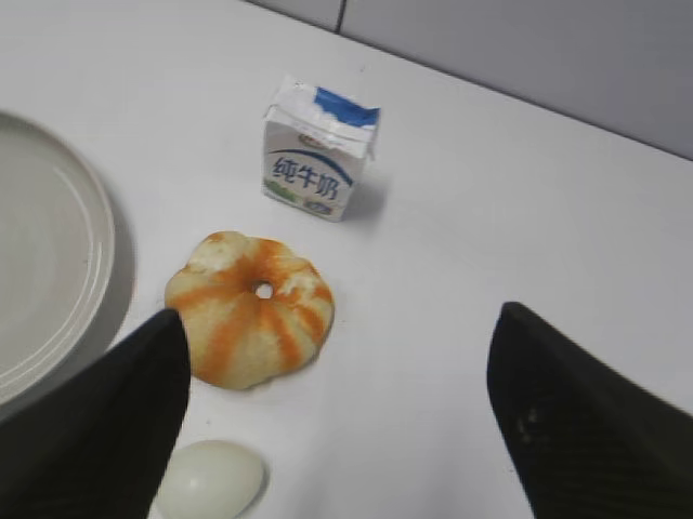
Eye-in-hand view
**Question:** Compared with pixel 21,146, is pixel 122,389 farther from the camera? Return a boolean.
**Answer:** false

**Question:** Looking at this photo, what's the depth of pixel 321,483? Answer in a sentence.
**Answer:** In camera coordinates, pixel 321,483 has a depth of 0.335 metres.

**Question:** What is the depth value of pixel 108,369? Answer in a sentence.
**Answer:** The camera sees pixel 108,369 at a depth of 0.091 metres.

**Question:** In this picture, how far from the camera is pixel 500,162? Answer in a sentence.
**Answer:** Measured from the camera, pixel 500,162 is 0.425 metres away.

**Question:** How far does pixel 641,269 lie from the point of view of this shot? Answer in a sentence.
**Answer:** The range from the camera to pixel 641,269 is 0.413 metres.

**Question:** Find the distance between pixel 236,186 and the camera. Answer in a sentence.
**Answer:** Pixel 236,186 lies at roughly 0.387 metres from the camera.

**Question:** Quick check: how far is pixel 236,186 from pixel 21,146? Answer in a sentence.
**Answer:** The segment joining pixel 236,186 and pixel 21,146 has a length of 0.143 metres.

